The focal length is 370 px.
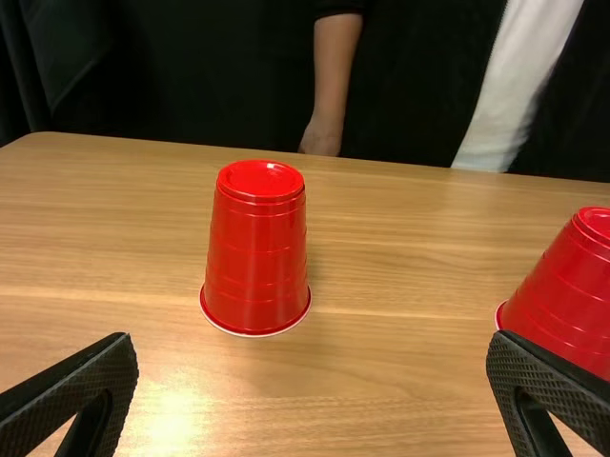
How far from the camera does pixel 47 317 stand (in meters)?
0.28

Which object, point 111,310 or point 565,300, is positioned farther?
point 111,310

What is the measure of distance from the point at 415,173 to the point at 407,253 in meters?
0.23

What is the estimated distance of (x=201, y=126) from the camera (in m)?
0.65

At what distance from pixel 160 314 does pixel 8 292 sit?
125mm

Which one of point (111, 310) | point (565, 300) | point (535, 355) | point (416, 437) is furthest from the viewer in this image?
point (111, 310)

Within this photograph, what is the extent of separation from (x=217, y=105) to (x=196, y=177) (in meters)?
0.19

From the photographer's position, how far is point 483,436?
0.777 ft

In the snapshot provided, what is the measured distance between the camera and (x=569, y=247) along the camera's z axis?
0.874 feet

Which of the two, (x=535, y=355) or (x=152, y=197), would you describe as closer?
(x=535, y=355)

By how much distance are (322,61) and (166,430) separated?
1.857 ft

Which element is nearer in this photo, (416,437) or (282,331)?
(416,437)

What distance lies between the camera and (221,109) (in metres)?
0.64

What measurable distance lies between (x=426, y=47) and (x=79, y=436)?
0.64m

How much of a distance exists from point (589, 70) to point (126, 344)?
0.76 m

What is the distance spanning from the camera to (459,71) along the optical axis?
23.14 inches

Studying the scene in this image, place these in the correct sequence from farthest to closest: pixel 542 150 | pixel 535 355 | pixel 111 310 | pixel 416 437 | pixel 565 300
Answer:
pixel 542 150
pixel 111 310
pixel 565 300
pixel 416 437
pixel 535 355

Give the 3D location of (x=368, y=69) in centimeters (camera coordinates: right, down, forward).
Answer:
(9.7, -25.6, 60.0)

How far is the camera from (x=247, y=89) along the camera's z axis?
62.5cm

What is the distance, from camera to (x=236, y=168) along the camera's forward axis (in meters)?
0.27

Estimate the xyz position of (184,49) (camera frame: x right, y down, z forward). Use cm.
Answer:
(-19.8, -28.5, 59.3)

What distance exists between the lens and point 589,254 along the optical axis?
25.4 cm

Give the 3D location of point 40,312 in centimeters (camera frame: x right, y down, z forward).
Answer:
(-20.6, 6.6, 28.3)
